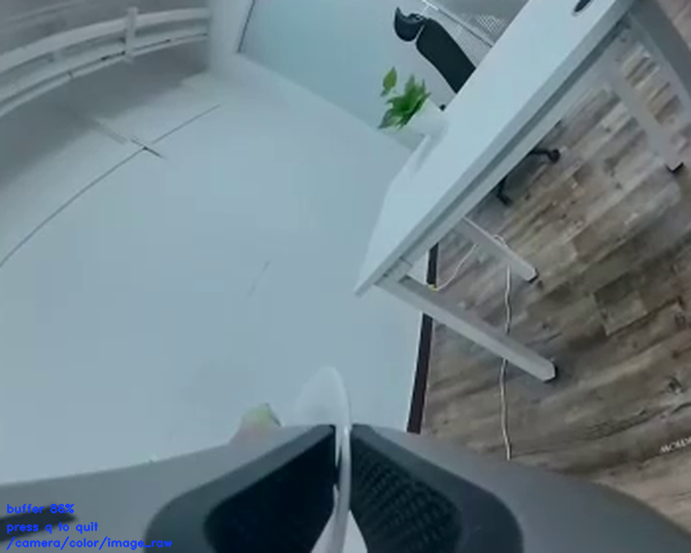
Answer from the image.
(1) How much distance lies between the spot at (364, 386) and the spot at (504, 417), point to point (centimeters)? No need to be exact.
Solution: Roughly 67 cm.
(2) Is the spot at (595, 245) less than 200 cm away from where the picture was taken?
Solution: Yes
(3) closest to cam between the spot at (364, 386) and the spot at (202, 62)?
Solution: Should be the spot at (364, 386).
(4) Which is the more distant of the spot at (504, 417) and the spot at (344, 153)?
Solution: The spot at (344, 153), I'd say.
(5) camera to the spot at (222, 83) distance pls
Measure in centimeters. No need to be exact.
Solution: 246 cm.
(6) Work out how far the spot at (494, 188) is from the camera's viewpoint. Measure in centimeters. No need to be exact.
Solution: It's 179 cm away.
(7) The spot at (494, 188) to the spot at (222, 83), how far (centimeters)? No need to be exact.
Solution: They're about 258 cm apart.
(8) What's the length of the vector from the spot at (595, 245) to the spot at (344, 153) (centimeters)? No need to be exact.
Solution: Roughly 207 cm.
